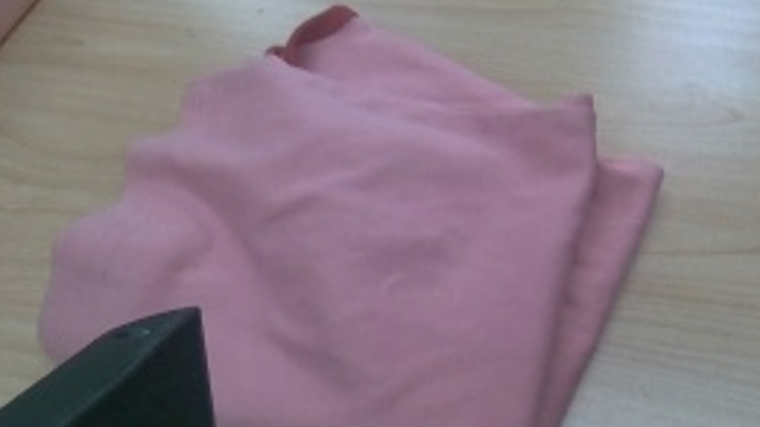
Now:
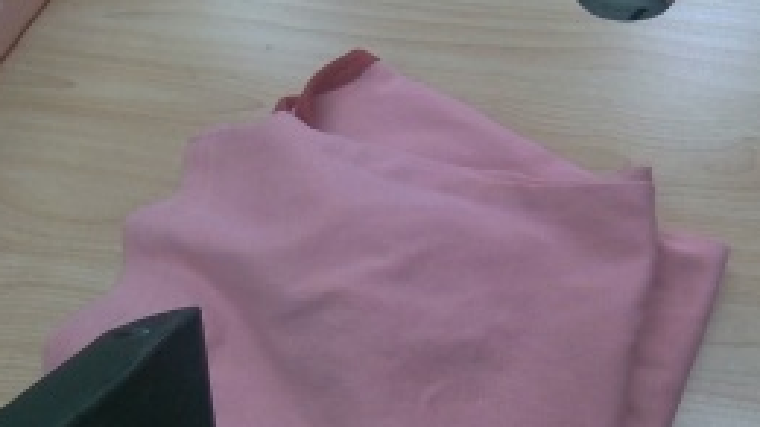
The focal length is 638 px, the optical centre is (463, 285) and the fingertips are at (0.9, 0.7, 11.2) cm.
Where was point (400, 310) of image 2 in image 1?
[367, 213]
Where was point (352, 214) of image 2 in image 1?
[328, 135]
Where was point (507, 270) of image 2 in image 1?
[463, 183]
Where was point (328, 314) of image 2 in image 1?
[304, 216]
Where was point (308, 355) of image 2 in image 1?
[284, 251]
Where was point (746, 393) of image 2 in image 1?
[677, 293]
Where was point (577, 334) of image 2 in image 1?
[522, 234]
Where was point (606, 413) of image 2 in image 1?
[543, 297]
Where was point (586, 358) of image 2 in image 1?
[528, 253]
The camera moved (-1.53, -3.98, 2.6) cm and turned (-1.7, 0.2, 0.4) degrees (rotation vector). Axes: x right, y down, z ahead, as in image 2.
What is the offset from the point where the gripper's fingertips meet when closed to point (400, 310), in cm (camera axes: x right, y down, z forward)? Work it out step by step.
Match in image 1: (367, 213)
Lens distortion: small
With the camera's turn undone = (367, 213) rotated by (1.7, -0.2, -0.4) degrees = (364, 194)
Parallax in y = 194 - 310 = -116 px
Pixels from centre = 194 - 285 = -91 px
Depth = (focal length · move down - pixels from centre · move ahead) / parallax = (638 · (-3.98) - (-91) · 2.6) / (-116) = (-2539.24 - (-236.6)) / (-116) = -2302.64 / (-116) = 19.9 cm
Right of the camera = (x - centre x) · depth / focal length = (400 - 463) · 19.9 / 638 = -2.0 cm
Down from the camera = (y - centre y) · depth / focal length = (310 - 285) · 19.9 / 638 = 0.8 cm
From the fingertips = (right, down, depth) - fingertips = (-2.0, 0.8, 19.9) - (0.9, 0.7, 11.2) = (-2.9, 0.1, 8.7) cm
If I closed now, would that point be between the fingertips? no
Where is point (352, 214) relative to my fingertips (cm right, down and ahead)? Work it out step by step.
Match in image 1: (328, 135)
Lens distortion: small
With the camera's turn undone = (328, 135) rotated by (1.7, -0.2, -0.4) degrees = (324, 116)
Parallax in y = 116 - 214 = -98 px
Pixels from centre = 116 - 285 = -169 px
Depth = (focal length · move down - pixels from centre · move ahead) / parallax = (638 · (-3.98) - (-169) · 2.6) / (-98) = (-2539.24 - (-439.4)) / (-98) = -2099.84 / (-98) = 21.4 cm
Right of the camera = (x - centre x) · depth / focal length = (352 - 463) · 21.4 / 638 = -3.7 cm
Down from the camera = (y - centre y) · depth / focal length = (214 - 285) · 21.4 / 638 = -2.4 cm
From the fingertips = (right, down, depth) - fingertips = (-3.7, -2.4, 21.4) - (0.9, 0.7, 11.2) = (-4.6, -3.1, 10.2) cm
If I closed now, would that point be between the fingertips? no
